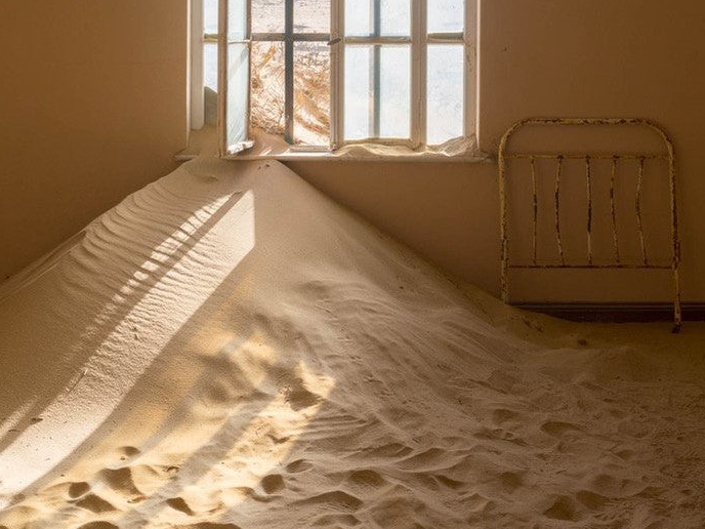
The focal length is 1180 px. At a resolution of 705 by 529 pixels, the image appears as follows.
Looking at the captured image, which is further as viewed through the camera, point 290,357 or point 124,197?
point 124,197

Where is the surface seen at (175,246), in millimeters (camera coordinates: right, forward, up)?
(-763, 5096, 78)

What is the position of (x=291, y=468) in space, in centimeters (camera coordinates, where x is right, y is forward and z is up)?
(-19, 379, -65)

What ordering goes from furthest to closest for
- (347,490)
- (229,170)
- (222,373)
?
(229,170) → (222,373) → (347,490)

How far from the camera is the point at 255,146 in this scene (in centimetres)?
627

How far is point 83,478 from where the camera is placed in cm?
370

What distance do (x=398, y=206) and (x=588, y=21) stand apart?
1.36 metres

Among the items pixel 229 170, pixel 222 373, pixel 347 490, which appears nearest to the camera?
pixel 347 490

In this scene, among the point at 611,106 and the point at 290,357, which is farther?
the point at 611,106

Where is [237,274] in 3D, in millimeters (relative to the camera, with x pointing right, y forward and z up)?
(-484, 4969, -40)

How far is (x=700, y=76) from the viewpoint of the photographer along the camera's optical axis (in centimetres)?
602

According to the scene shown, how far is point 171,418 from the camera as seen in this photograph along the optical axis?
13.6 ft

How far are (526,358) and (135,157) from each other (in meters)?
2.31

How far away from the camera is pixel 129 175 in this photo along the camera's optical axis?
6087 mm

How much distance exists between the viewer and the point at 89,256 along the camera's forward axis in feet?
16.5

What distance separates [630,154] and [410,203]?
3.80 feet

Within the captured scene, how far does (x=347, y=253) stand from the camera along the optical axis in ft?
17.8

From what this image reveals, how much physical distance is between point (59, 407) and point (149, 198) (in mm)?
1562

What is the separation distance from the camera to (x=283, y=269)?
5070mm

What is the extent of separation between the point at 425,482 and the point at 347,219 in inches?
89.6

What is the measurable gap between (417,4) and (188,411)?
9.46 feet

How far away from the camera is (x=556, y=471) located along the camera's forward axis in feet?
12.6

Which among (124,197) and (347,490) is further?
(124,197)
